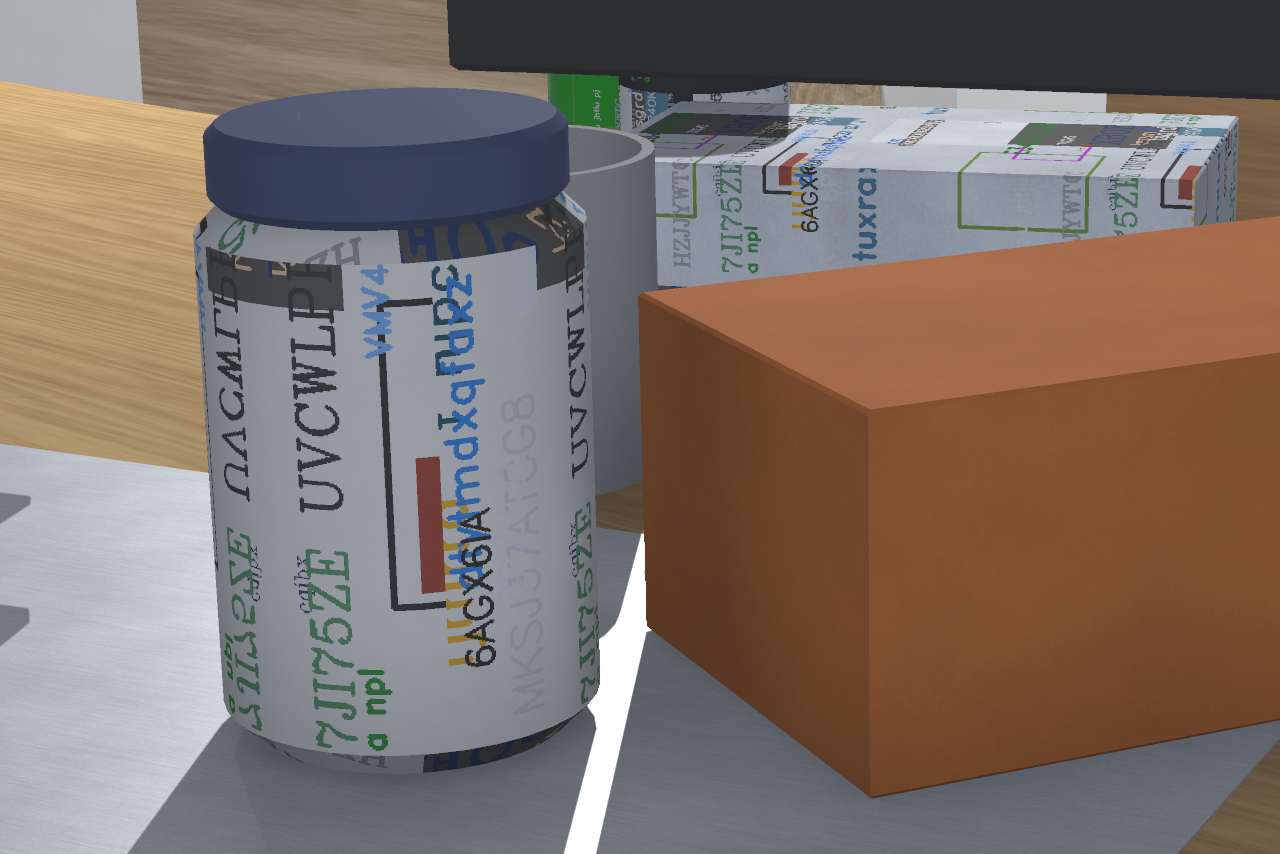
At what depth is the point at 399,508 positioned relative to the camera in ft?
1.778

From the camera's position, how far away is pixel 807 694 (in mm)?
564

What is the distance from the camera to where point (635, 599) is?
655 mm

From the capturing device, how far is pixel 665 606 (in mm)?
624

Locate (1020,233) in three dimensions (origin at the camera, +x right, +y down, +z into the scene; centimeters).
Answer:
(9.9, -5.0, 79.0)

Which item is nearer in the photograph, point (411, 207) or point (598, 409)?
point (411, 207)

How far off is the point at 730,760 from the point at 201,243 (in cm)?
13.7

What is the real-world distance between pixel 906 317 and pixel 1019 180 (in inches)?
8.14

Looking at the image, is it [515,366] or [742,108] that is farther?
[742,108]

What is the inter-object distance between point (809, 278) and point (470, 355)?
10.9 centimetres

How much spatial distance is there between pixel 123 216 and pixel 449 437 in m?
0.556

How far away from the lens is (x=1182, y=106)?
2.675 meters

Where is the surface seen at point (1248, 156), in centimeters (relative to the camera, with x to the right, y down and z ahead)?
(53.0, -23.6, 263.9)

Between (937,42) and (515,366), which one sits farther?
(515,366)

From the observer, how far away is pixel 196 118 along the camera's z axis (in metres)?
1.265

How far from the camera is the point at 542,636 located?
56.1 cm

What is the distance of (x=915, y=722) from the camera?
54.4 centimetres

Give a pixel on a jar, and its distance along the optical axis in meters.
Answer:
(399, 425), 0.538 meters
